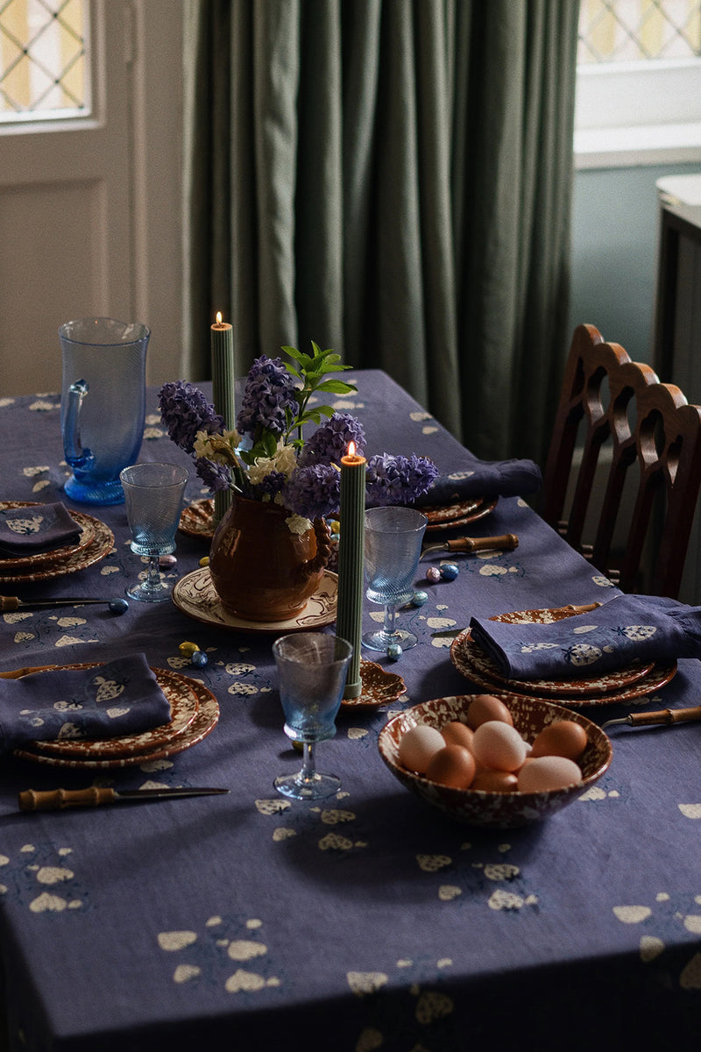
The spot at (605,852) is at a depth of one hundred seventy-nine centimetres.
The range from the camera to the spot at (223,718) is two hundred one centimetres.
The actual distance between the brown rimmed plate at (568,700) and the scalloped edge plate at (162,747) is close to forty-two centimetres.
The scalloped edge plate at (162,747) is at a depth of one hundred ninety-two centimetres.
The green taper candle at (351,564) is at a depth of one hundred ninety-six centimetres.
